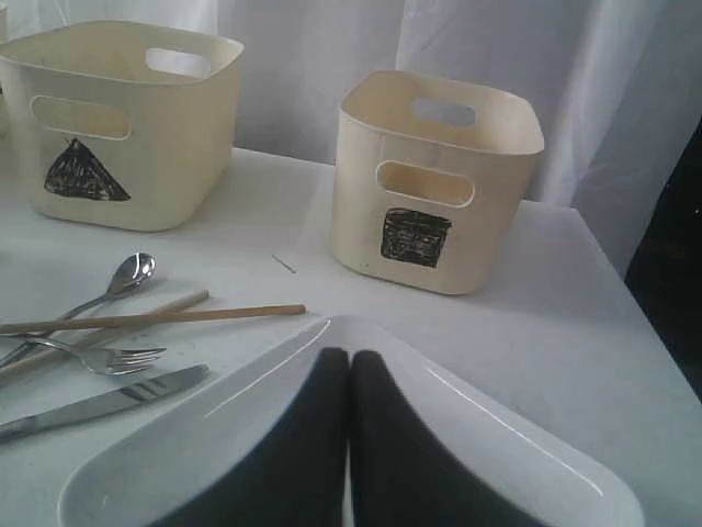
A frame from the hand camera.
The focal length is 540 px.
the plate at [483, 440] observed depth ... 13.4 inches
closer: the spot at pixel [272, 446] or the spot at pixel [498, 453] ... the spot at pixel [272, 446]
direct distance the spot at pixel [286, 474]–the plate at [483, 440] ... 11.9 inches
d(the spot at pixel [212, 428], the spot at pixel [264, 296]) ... 5.7 inches
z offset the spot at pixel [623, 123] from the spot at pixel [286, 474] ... 24.9 inches
